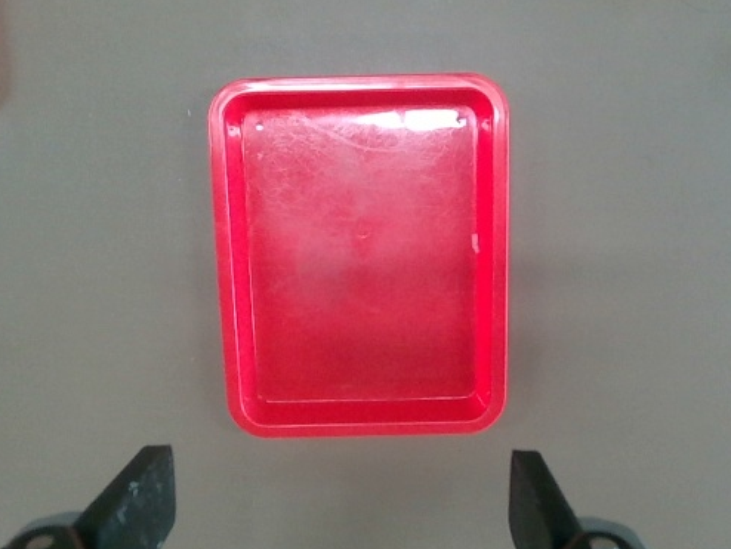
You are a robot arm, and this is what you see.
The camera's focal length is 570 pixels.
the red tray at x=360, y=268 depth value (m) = 0.55
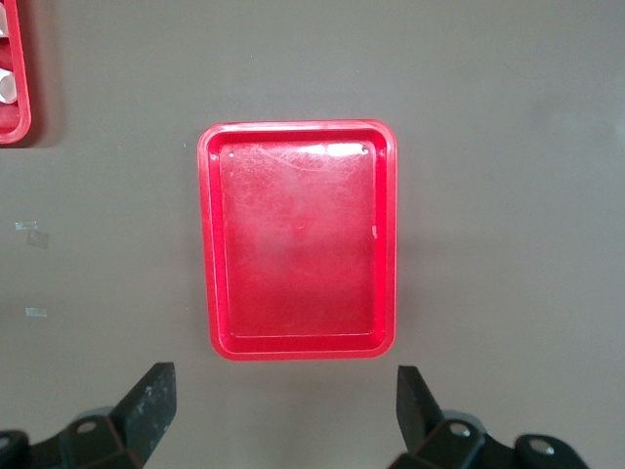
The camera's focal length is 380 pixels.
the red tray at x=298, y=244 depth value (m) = 0.55
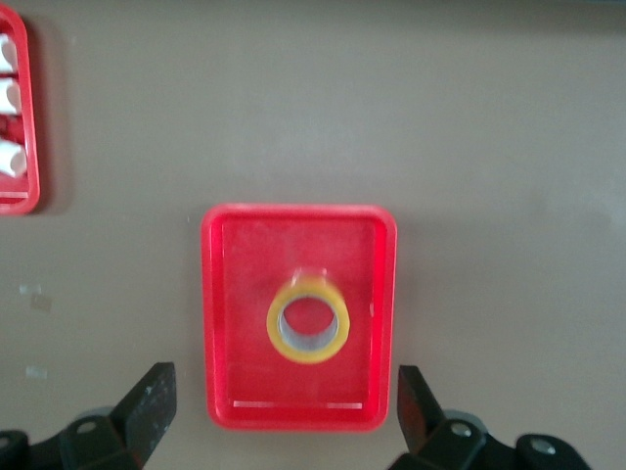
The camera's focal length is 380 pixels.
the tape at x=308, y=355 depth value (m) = 0.52
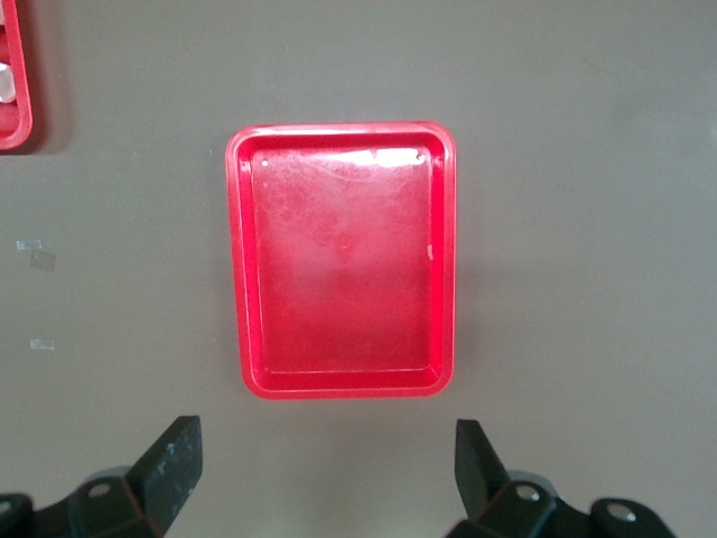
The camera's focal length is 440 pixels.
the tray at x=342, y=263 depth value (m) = 0.54
